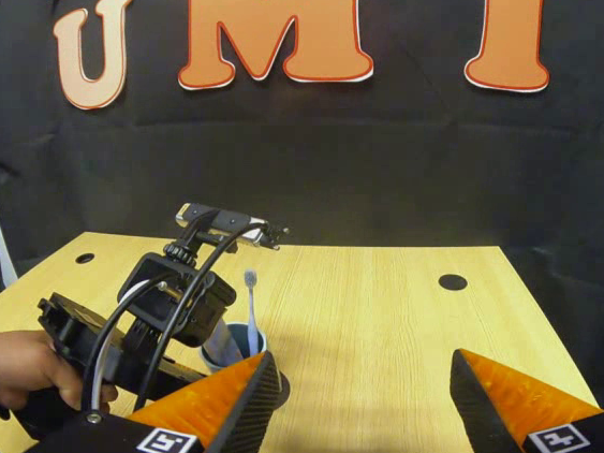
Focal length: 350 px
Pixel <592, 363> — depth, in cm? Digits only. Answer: 55.5
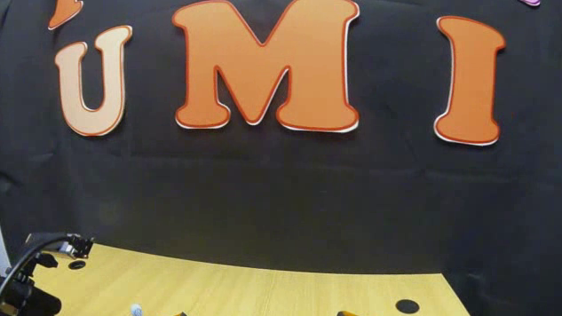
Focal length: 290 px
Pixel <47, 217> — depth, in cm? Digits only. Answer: 68.5
